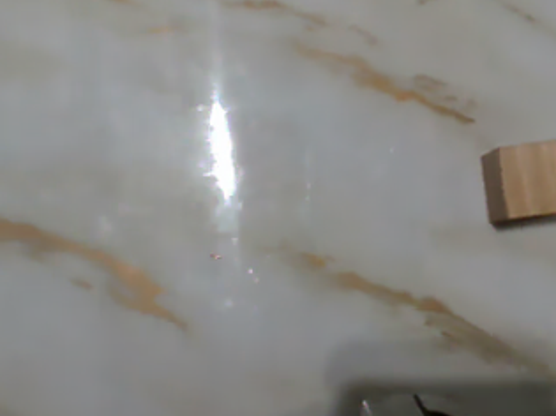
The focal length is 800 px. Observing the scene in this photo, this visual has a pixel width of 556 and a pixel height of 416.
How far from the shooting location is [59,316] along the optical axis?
355 mm

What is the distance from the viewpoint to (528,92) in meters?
0.366

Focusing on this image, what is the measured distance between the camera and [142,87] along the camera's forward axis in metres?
0.363

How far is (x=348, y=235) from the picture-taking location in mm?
359

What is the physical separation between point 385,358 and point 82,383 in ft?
0.445

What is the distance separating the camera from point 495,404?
1.160 ft

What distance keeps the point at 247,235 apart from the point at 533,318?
0.438 ft

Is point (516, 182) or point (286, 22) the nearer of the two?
point (516, 182)

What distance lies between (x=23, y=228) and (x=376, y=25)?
7.23 inches

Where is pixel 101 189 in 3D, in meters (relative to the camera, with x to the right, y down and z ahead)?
(-0.079, -0.008, 0.360)

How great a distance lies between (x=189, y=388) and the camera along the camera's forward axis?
1.159 ft

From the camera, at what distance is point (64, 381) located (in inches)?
13.90

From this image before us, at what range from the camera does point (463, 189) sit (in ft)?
1.187

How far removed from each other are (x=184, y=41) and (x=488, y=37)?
13.8 cm

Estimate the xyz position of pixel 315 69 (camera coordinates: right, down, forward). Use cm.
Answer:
(1.7, -6.3, 36.5)

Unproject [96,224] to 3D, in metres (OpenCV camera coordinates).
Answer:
(-0.082, 0.008, 0.358)

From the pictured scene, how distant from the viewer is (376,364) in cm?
35.5

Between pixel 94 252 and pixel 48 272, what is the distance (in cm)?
2.2

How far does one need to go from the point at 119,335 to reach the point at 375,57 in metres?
0.171

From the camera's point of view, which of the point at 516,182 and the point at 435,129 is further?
the point at 435,129
